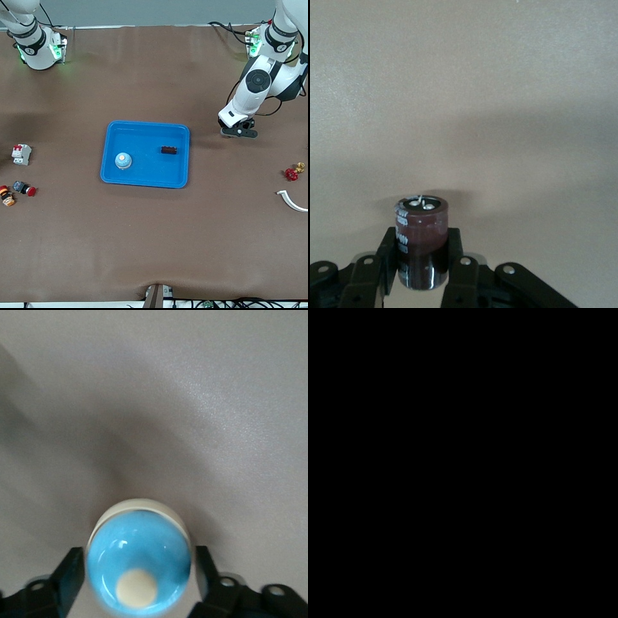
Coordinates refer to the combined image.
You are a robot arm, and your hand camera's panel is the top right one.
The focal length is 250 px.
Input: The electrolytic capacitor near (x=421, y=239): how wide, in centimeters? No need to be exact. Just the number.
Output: 3
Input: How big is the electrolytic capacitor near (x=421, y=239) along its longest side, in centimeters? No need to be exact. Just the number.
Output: 5
